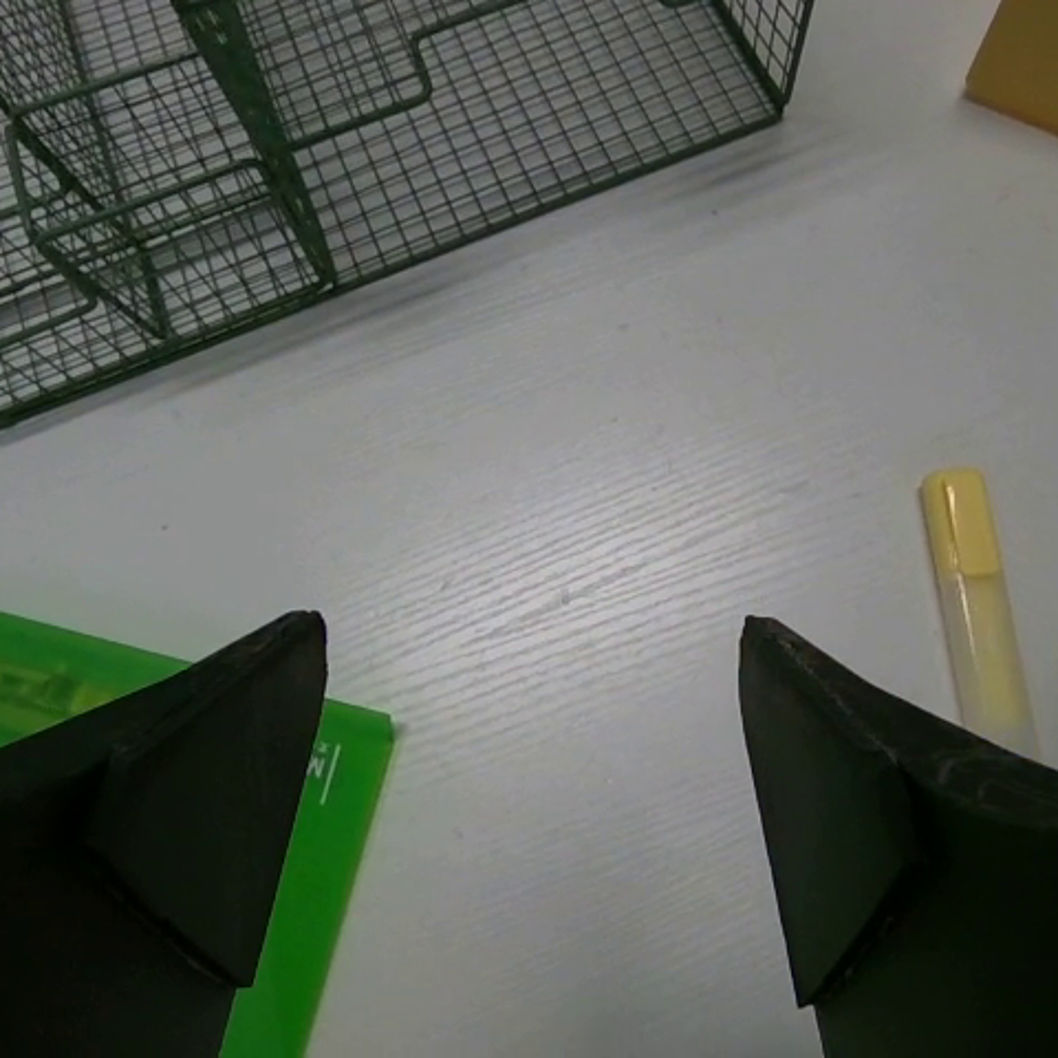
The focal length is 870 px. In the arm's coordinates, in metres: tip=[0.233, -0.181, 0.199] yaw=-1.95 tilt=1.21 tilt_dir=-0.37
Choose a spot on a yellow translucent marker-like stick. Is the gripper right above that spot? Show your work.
Yellow translucent marker-like stick: pixel (979, 627)
Going straight down, the gripper lands at: (563, 738)
Gap right in the picture ≈ 0.155 m
Gap up in the picture ≈ 0.039 m
Picture right, in the arm's axes = (cos(yaw), sin(yaw)) = (cos(-1.95), sin(-1.95)) = (-0.370, -0.929)
Picture up, in the arm's axes = (-sin(yaw), cos(yaw)) = (0.929, -0.370)
Move = gap right * picture right + gap up * picture up = 0.155 * (-0.370, -0.929) + 0.039 * (0.929, -0.370) = (-0.021, -0.158) m
New position = tip + move = (0.233, -0.181) + (-0.021, -0.158) = (0.212, -0.339) m
Distance to move = sqrt((-0.021)^2 + (-0.158)^2) = 0.159 m
Lined up (within 0.02 m)? 0.159 >= 0.02, so no
